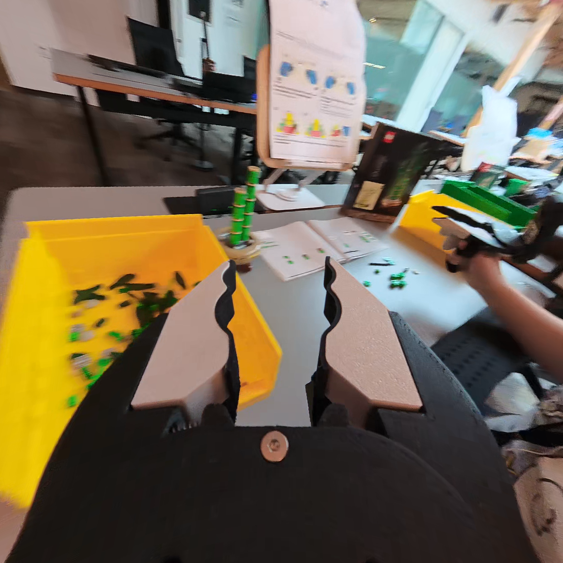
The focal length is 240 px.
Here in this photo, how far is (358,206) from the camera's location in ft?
2.504

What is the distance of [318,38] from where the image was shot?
1.764ft

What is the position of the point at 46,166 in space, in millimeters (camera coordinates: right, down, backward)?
(-1864, -910, -1876)

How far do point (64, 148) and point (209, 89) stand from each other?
67.07 inches

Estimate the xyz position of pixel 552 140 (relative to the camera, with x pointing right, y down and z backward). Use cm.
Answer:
(557.8, -290.8, -486.6)

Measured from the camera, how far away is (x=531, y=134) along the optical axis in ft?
15.409

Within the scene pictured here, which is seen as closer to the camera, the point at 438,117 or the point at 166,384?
the point at 166,384

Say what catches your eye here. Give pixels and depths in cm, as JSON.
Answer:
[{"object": "bamboo model", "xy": [244, 218], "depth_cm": 42.3}, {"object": "booklet", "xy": [319, 247], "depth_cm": 58.9}, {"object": "yellow bin", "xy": [195, 231], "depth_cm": 41.0}]

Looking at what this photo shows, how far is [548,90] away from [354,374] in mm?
8455

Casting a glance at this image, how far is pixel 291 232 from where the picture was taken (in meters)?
0.615

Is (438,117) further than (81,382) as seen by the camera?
Yes

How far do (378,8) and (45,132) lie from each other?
18.163 ft

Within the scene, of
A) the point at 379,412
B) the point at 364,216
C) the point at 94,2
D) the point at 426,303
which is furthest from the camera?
the point at 94,2

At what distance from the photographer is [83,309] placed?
0.332 m

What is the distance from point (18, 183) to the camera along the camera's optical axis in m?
1.648

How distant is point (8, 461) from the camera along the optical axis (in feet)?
0.520

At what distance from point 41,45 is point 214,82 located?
3166mm

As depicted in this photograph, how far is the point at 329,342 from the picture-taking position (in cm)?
7.9
